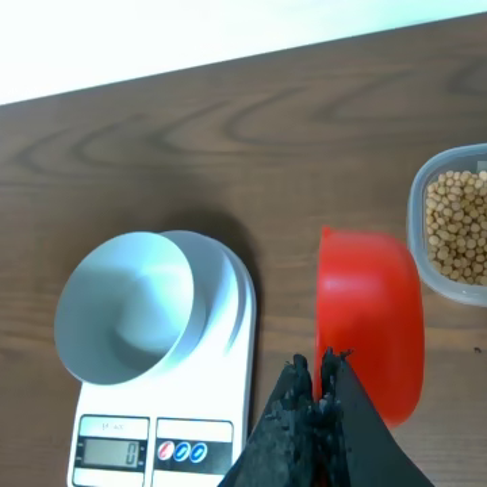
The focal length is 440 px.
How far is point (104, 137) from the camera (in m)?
0.53
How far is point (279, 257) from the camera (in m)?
0.41
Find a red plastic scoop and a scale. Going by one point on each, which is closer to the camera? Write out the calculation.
Red plastic scoop: pixel (369, 303), depth ≈ 11.1 cm
Scale: pixel (160, 434), depth ≈ 34.7 cm
Compare the depths: 11.1 < 34.7
Answer: red plastic scoop
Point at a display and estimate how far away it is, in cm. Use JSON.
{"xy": [108, 452], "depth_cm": 35.5}
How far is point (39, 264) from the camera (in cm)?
47.8
